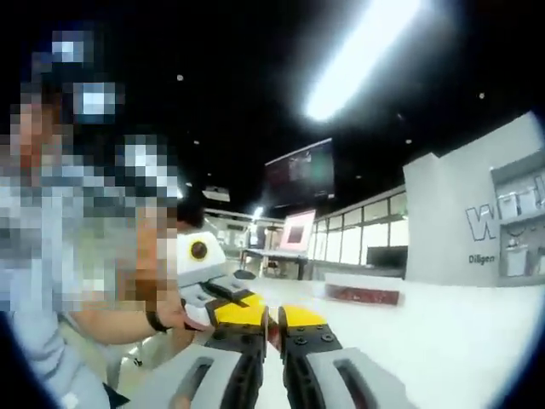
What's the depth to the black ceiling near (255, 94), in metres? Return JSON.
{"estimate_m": 1.9}
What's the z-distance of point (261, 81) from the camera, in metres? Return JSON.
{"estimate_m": 1.7}
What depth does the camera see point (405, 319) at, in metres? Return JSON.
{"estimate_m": 0.3}
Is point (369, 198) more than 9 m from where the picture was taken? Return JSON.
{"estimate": false}
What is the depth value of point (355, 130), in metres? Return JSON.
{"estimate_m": 2.2}
